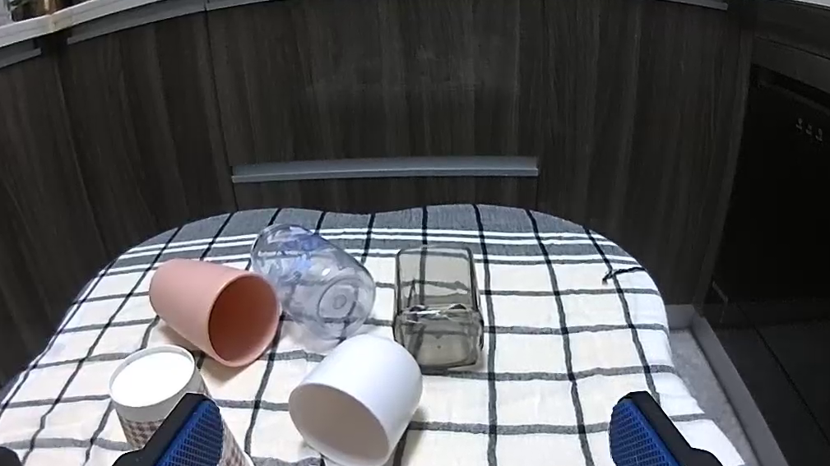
Input: Measure the width of the white cup @ (357, 402) from the image.
Output: Approximately 6.2 centimeters
Input: How far into the scene is the white cup @ (357, 402), counting from the camera?
Output: Approximately 25.8 centimeters
